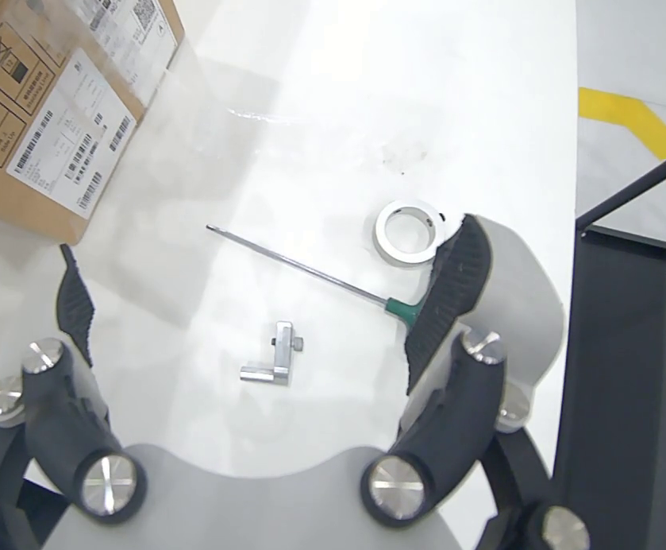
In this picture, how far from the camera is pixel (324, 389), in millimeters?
Its depth is about 278 millimeters.
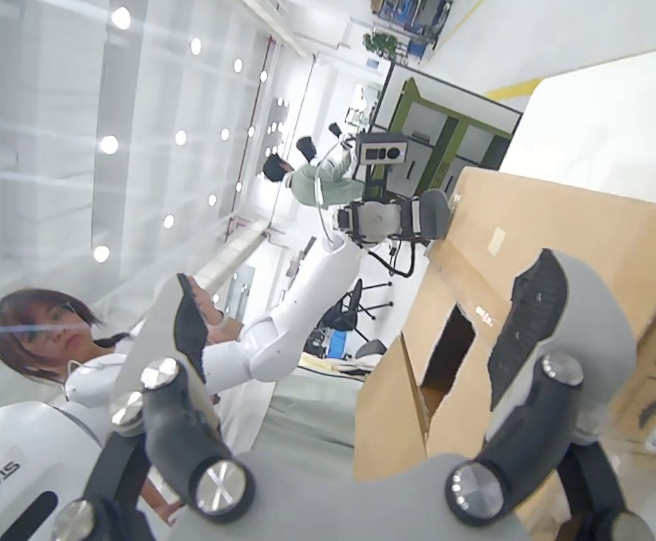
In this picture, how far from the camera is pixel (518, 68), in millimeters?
Its depth is about 1912 millimeters.
